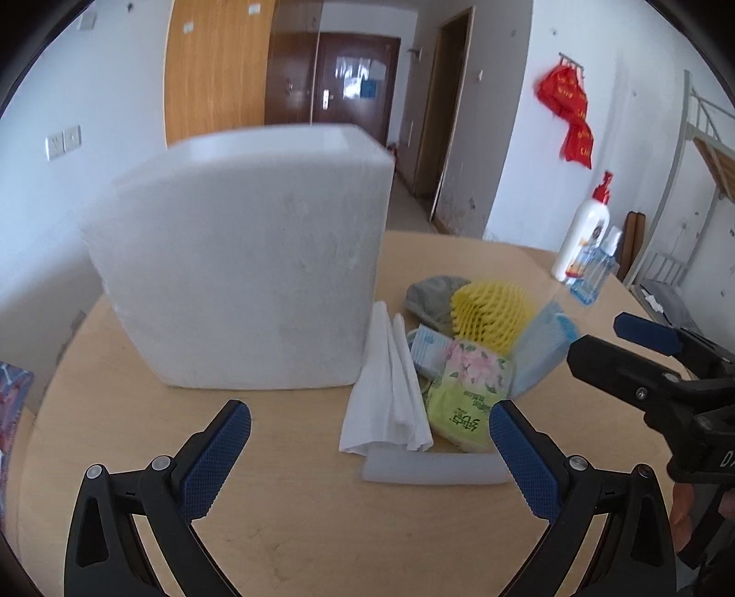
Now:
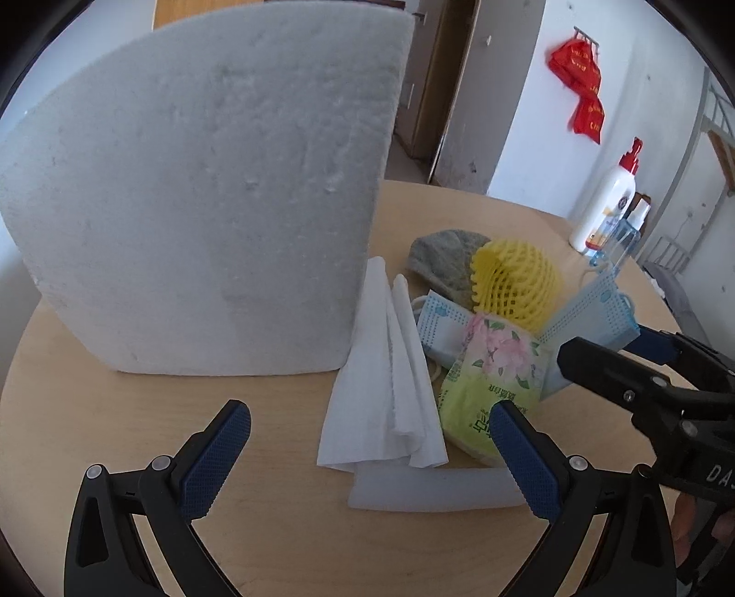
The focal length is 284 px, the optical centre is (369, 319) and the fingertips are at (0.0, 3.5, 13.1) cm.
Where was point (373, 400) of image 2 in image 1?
[378, 401]
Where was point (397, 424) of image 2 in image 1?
[395, 417]
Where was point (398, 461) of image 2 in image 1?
[398, 446]
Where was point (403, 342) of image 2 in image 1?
[400, 361]
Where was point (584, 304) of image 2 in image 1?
[536, 327]
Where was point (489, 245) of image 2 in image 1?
[463, 288]
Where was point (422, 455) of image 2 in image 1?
[415, 440]
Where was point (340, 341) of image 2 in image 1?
[355, 360]
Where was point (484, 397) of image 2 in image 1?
[460, 399]
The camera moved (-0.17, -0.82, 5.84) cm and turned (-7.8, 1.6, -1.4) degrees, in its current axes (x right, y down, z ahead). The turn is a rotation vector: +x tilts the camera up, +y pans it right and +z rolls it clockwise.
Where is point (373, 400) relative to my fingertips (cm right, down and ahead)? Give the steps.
Same point in image 1: (378, 401)
Lens distortion: small
With the camera's turn undone = (378, 401) rotated by (7.8, -1.6, 1.4) degrees = (368, 361)
Shift in y = 361 - 400 = -39 px
Pixels from centre = 361 - 319 = 42 px
Depth = (focal length · move down - pixels from centre · move ahead) / shift = (284 · (-0.82) - 42 · 5.84) / (-39) = (-232.88 - 245.28) / (-39) = -478.16 / (-39) = 12.3 cm
Right of the camera = (x - centre x) · depth / focal length = (373 - 369) · 12.3 / 284 = 0.2 cm
Down from the camera = (y - centre y) · depth / focal length = (400 - 319) · 12.3 / 284 = 3.5 cm
From the fingertips = (right, down, depth) - fingertips = (0.2, 3.5, 12.3) - (0.0, 3.5, 13.1) = (0.2, 0.0, -0.8) cm
Between the fingers? yes
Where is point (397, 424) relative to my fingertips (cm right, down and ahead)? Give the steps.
Same point in image 1: (395, 417)
Lens distortion: small
With the camera's turn undone = (395, 417) rotated by (7.8, -1.6, 1.4) degrees = (384, 376)
Shift in y = 376 - 424 = -48 px
Pixels from centre = 376 - 319 = 57 px
Depth = (focal length · move down - pixels from centre · move ahead) / shift = (284 · (-0.82) - 57 · 5.84) / (-48) = (-232.88 - 332.88) / (-48) = -565.76 / (-48) = 11.8 cm
Right of the camera ≈ 1.2 cm
Down from the camera ≈ 4.6 cm
From the fingertips = (right, down, depth) - fingertips = (1.2, 4.6, 11.8) - (0.0, 3.5, 13.1) = (1.2, 1.1, -1.3) cm
Between the fingers? yes
